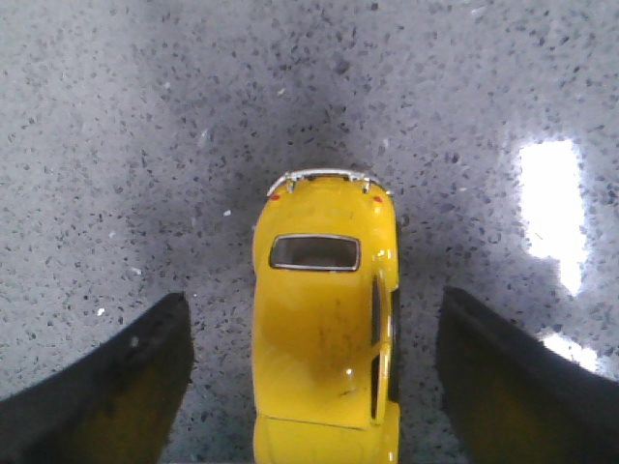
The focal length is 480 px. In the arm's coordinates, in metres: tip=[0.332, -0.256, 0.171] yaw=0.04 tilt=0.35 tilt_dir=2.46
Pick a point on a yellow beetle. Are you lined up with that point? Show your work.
Yellow beetle: at (325, 237)
Going straight down, the gripper lands at: (320, 329)
Offset right in the image ≈ -0.001 m
Offset up in the image ≈ 0.023 m
Image right, in the arm's axes = (cos(yaw), sin(yaw)) = (cos(0.04), sin(0.04)) = (0.999, 0.040)
Image up, in the arm's axes = (-sin(yaw), cos(yaw)) = (-0.040, 0.999)
Move = offset right · image right + offset up · image up = -0.001 · (0.999, 0.040) + 0.023 · (-0.040, 0.999) = (-0.002, 0.023) m
Target = tip + move = (0.332, -0.256) + (-0.002, 0.023) = (0.330, -0.233) m
Length of the move = √((-0.002)² + 0.023²) = 0.023 m
Lined up (within 0.02 m)? 0.023 ≥ 0.02, so no
